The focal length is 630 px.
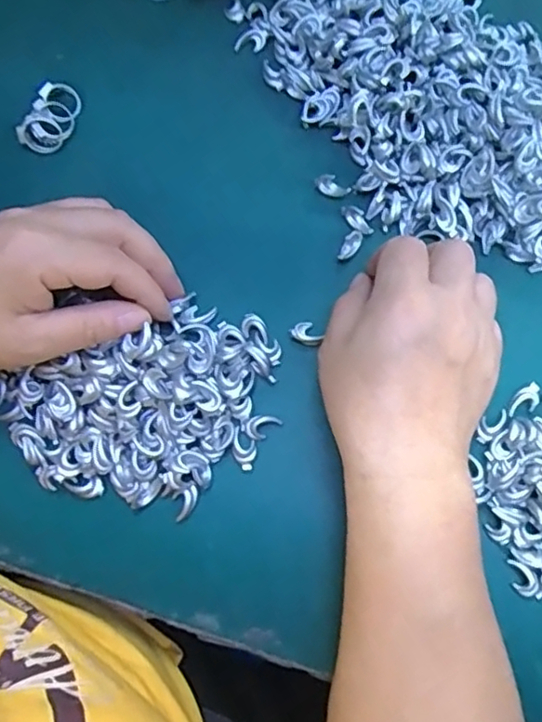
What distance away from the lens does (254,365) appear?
1.082 feet

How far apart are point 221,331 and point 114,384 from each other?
6.1 cm

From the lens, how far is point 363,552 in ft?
0.85

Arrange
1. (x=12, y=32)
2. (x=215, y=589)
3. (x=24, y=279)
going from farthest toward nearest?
1. (x=12, y=32)
2. (x=215, y=589)
3. (x=24, y=279)

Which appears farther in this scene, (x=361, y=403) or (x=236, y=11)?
(x=236, y=11)

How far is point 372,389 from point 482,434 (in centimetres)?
8.4

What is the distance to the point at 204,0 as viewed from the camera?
379 mm

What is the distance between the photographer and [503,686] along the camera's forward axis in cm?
25.1

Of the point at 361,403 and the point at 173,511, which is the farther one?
the point at 173,511

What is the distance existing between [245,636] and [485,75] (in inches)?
12.58

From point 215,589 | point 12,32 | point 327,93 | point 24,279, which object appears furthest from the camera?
point 12,32

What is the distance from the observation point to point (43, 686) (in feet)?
0.81

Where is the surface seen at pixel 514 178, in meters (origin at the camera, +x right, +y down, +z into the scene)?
(0.132, -0.099, 0.326)

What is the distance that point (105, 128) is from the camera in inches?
15.15

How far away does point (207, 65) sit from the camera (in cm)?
38.4

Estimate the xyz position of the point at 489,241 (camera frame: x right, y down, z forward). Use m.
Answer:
(0.121, -0.066, 0.335)

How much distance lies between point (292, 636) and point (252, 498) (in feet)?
0.22

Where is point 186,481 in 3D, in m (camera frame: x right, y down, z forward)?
(-0.041, 0.059, 0.317)

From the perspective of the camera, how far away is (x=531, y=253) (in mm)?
328

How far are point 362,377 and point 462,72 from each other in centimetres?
19.4

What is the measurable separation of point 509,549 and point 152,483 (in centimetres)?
17.9

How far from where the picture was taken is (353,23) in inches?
13.84

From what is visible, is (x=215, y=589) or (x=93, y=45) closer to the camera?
(x=215, y=589)
